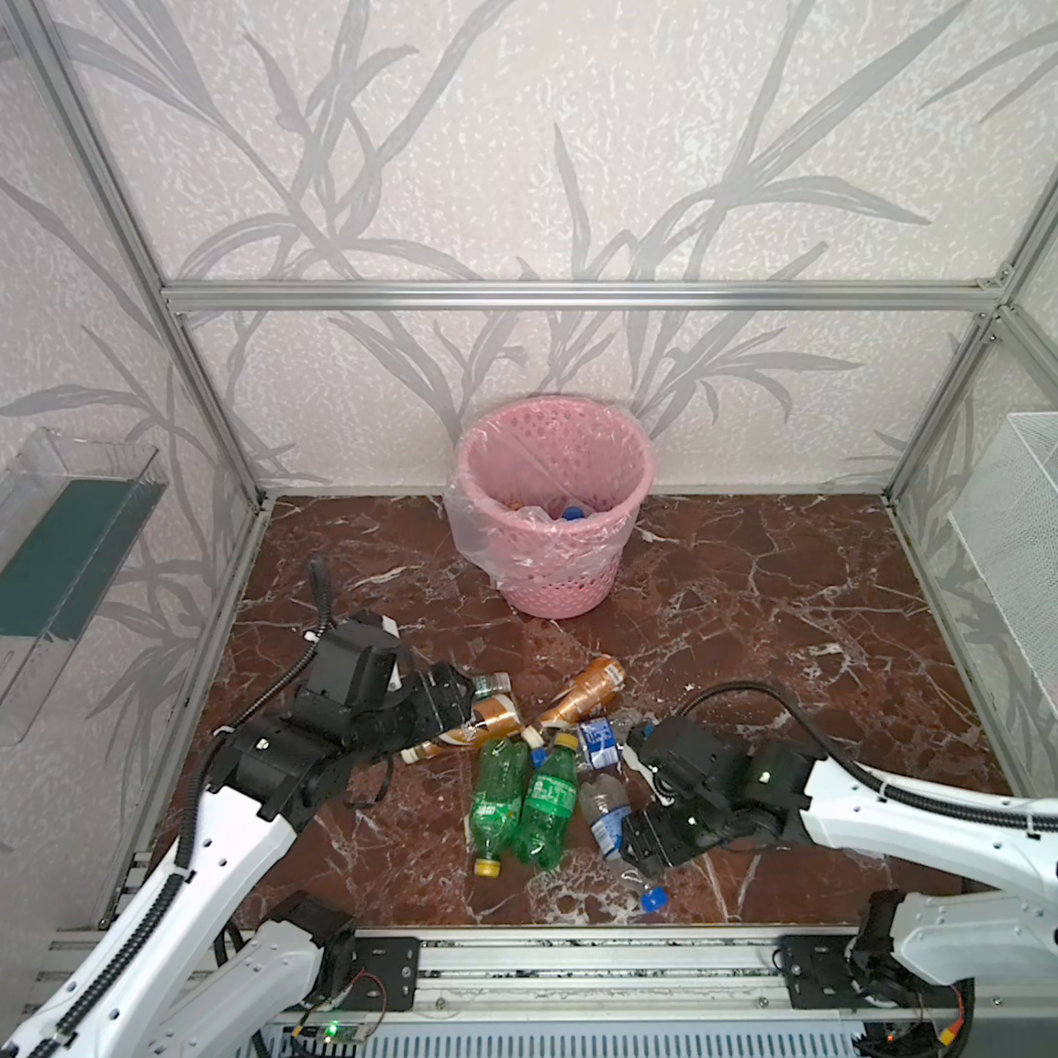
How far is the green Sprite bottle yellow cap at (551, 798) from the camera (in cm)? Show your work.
True size: about 16.6 cm
Edge pixels: (539, 866), (563, 730)
Apparent size = sqrt((563 - 539)^2 + (866 - 730)^2) = 138 px
Focal length: about 680 px
Distance = focal length * true size / apparent size = 680 * 16.6 / 138 = 81.8 cm
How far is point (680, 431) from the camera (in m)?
1.197
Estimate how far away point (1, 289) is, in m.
0.713
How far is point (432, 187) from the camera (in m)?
0.881
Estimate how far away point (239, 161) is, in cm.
84.8
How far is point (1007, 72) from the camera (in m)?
0.786
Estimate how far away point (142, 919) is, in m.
0.426
